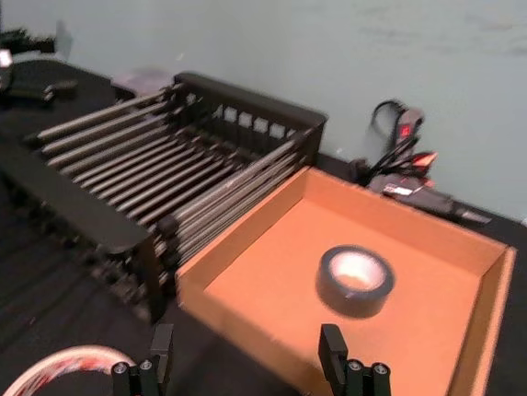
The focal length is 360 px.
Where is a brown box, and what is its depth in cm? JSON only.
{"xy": [247, 285], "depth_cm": 31.0}
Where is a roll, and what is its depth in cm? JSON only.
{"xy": [354, 278], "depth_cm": 31.4}
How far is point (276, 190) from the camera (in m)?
0.35
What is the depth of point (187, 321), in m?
0.28
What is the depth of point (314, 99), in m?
0.47
